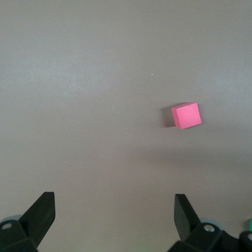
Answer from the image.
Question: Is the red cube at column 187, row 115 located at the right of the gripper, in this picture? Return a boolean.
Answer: true

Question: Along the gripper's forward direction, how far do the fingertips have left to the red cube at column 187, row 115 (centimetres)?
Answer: About 40 cm.

